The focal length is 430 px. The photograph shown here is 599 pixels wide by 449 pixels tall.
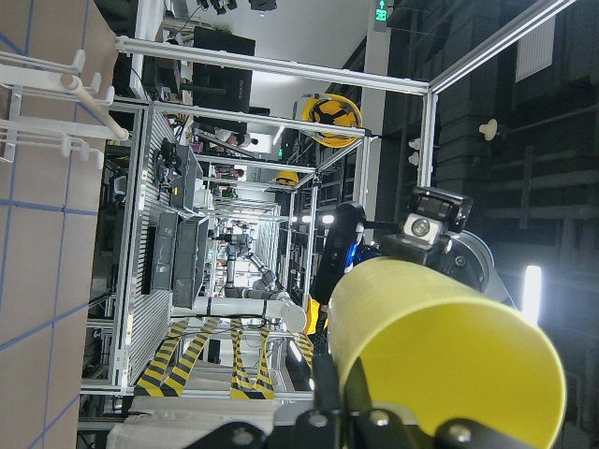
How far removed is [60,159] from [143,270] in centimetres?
105.6

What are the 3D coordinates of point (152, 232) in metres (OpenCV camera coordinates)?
(-0.658, 0.027, 1.906)

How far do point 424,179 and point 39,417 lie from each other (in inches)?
43.48

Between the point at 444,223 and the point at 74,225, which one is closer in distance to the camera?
the point at 444,223

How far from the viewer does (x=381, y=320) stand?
133mm

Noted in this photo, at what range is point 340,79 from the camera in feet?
4.124

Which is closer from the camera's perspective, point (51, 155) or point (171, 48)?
point (51, 155)

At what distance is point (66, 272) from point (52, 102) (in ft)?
1.255

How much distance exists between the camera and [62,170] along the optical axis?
0.901 meters

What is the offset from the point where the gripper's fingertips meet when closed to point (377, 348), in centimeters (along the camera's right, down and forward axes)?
(2.5, 0.3, 5.4)

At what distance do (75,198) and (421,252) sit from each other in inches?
38.63

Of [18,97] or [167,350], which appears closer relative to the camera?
[18,97]

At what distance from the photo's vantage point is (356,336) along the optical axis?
14.0 cm

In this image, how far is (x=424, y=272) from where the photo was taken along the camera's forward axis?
6.78 inches

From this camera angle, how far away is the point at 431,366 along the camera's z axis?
20.3 centimetres

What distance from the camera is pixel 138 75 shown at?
1746 millimetres

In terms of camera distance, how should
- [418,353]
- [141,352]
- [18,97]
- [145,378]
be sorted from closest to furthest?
1. [418,353]
2. [18,97]
3. [145,378]
4. [141,352]

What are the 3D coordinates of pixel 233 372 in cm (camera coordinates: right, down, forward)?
(-32.1, 68.6, 203.1)

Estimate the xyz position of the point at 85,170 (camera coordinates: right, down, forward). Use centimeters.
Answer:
(-51.9, -13.3, 104.1)

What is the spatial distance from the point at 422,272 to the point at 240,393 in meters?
1.826

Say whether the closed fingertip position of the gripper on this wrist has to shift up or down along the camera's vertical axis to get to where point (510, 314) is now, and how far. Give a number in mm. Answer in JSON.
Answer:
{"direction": "up", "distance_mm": 26}

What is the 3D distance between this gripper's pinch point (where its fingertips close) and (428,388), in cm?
6.7

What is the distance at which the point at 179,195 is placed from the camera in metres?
2.216

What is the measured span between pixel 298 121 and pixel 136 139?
65.9 centimetres

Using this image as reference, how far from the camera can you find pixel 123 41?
1148mm

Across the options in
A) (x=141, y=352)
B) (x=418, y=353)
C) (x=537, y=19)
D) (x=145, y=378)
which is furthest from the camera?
(x=141, y=352)

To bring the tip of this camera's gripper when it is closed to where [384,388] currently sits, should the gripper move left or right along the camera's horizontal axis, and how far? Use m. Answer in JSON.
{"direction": "right", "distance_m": 0.027}
